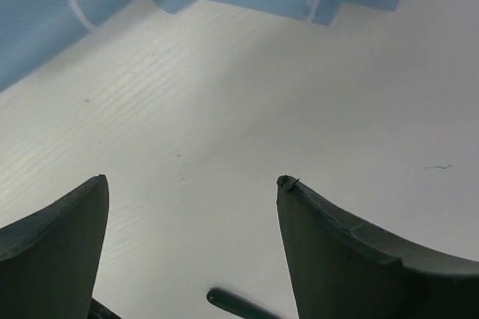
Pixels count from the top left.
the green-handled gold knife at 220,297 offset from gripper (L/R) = 2.2 centimetres to the right
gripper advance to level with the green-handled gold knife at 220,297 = 2.3 centimetres
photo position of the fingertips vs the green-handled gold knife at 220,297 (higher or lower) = higher
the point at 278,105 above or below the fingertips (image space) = above
